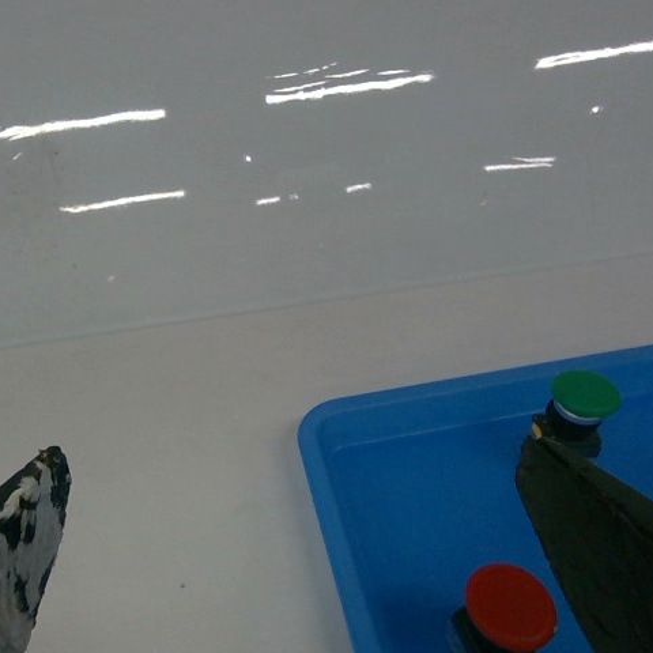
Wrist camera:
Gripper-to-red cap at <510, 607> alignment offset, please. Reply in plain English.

Getting the TCP in line with the red cap at <510, 607> takes 0.105 metres right and 0.150 metres down.

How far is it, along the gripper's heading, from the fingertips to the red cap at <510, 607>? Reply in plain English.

Moving straight along its axis, the tool tip reaches the level of the red cap at <510, 607> after 0.070 metres.

